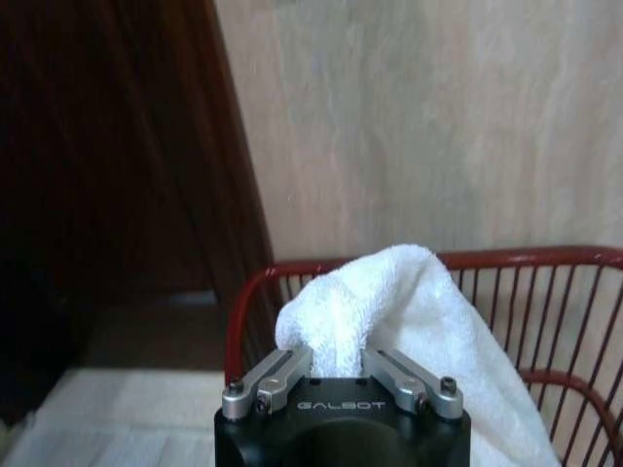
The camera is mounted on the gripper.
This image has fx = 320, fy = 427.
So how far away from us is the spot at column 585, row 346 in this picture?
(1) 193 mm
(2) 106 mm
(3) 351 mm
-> 3
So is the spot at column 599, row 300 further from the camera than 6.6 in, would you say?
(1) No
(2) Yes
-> 2
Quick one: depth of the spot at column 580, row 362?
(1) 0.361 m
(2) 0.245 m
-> 1
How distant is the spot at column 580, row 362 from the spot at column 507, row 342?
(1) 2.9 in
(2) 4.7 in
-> 1
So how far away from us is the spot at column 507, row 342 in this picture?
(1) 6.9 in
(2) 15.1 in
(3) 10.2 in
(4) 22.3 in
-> 2
